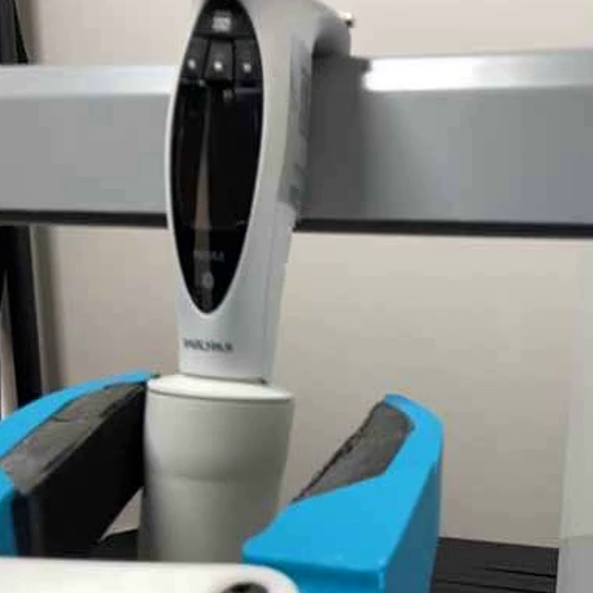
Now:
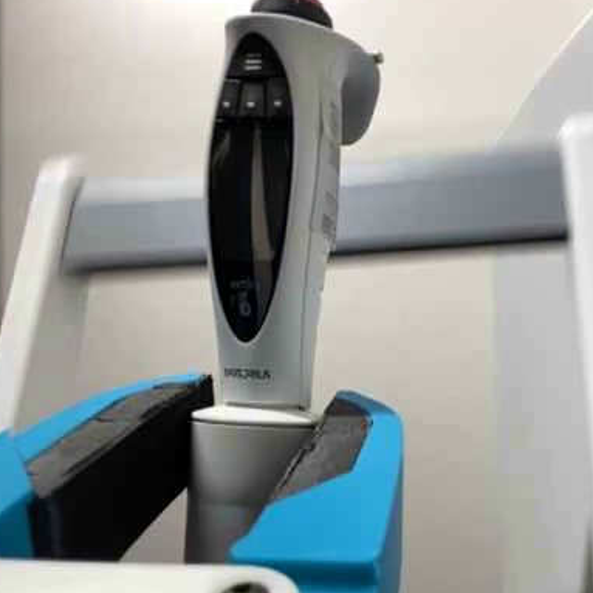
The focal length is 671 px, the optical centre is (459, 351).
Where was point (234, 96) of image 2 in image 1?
moved
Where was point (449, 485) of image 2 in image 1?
[515, 391]
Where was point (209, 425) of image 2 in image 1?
moved
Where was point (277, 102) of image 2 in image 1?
moved
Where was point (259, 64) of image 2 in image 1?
moved
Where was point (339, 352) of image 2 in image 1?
hidden
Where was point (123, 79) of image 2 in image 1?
out of view
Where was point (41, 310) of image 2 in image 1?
out of view
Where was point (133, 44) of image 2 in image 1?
out of view
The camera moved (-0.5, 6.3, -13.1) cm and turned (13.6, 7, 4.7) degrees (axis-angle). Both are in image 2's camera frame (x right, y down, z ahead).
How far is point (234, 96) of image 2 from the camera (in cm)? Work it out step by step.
In image 1: it moved, so can't triangulate
Estimated depth ≈ 12.2 cm
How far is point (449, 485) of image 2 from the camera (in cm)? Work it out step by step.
In image 1: (515, 391)
Lens distortion: small
With the camera's turn undone = (515, 391) rotated by (-13.6, -7, -4.7) degrees = (443, 554)
Shift in y = 554 - 485 = 69 px
Pixels from centre = 554 - 351 = 203 px
Depth = (focal length * move down - pixels from centre * move ahead) / shift = (671 * 6.3 - 203 * (-13.1)) / 69 = (4227.3 - (-2659.3)) / 69 = 6886.6 / 69 = 99.8 cm
